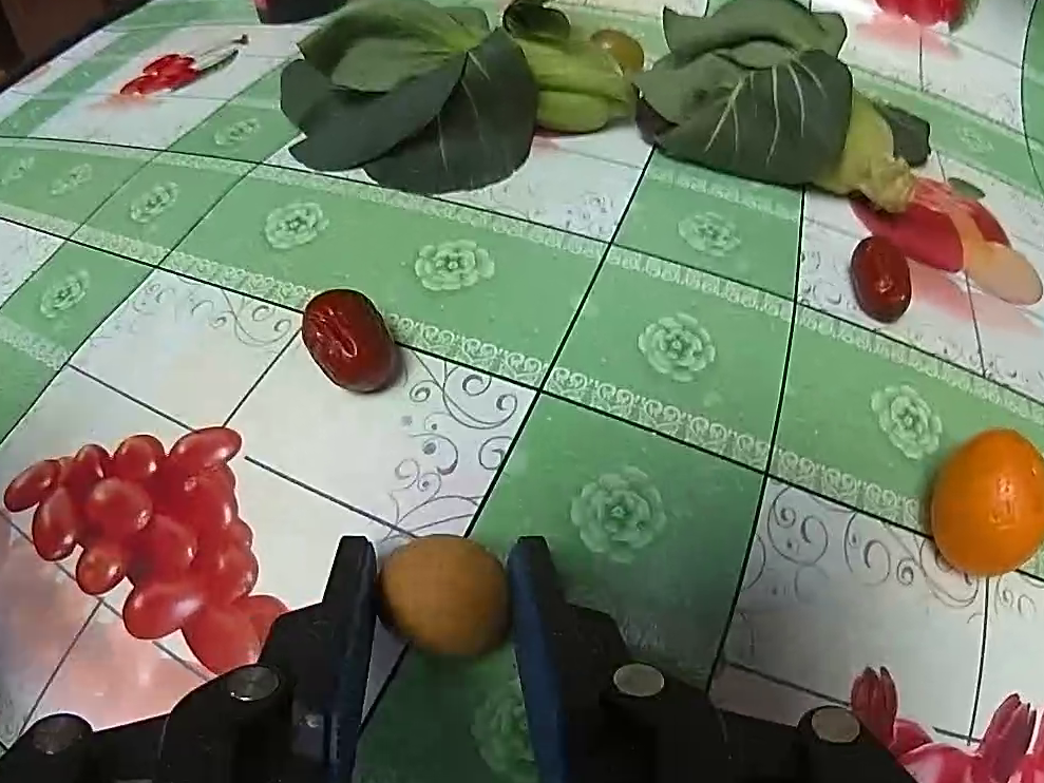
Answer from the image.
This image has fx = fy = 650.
the red date at (345, 332) est. width (meters) = 0.02
longest extent of the red date at (345, 332) (meters) = 0.03
distance the red date at (345, 332) to the small tan round fruit at (438, 585) (meters) = 0.07
